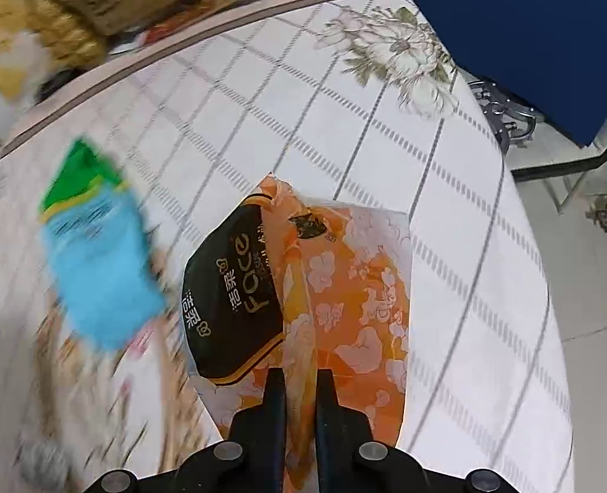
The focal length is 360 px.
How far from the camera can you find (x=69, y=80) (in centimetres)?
44.8

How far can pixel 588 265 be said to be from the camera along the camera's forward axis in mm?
834

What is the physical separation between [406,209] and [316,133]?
99 millimetres

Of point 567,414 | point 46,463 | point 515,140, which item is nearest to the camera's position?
point 567,414

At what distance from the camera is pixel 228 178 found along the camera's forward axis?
297mm

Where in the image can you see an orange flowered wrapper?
[343, 317]

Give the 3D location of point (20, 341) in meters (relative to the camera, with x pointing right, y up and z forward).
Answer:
(-0.315, -0.095, 0.306)

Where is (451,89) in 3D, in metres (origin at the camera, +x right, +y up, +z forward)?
(0.127, 0.139, 0.278)

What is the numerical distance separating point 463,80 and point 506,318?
0.700 feet

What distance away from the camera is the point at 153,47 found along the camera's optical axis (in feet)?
1.338

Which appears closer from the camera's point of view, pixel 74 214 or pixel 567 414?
pixel 567 414

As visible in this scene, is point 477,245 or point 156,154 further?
point 156,154

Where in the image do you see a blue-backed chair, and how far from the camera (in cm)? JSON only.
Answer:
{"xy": [526, 22], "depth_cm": 45.3}

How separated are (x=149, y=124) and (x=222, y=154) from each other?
0.115 metres

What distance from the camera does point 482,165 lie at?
0.814 feet

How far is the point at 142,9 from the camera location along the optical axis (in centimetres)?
37.8

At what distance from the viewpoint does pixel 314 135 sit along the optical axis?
0.291 metres

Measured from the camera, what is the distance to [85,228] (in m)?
0.274

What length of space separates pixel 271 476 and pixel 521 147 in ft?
2.277
